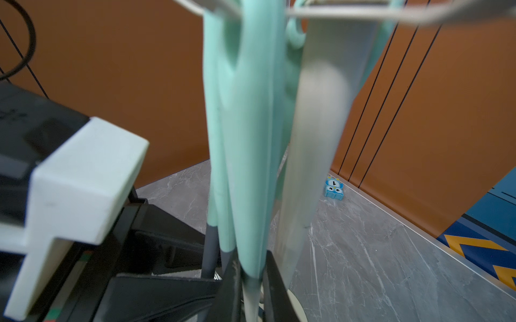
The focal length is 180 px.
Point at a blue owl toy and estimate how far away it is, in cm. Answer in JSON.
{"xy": [334, 185], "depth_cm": 54.3}
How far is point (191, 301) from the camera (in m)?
0.104
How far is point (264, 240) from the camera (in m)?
0.077
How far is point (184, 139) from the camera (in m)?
0.605
